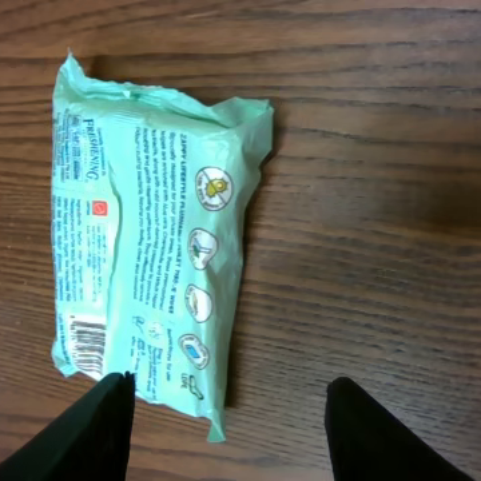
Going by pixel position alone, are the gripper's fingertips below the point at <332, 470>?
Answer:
No
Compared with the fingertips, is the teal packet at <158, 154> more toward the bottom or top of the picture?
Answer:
Top
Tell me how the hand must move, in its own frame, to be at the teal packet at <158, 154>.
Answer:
Left: 23 mm, then up: 40 mm, then forward: 56 mm
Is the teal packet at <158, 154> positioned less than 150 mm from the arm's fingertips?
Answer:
Yes
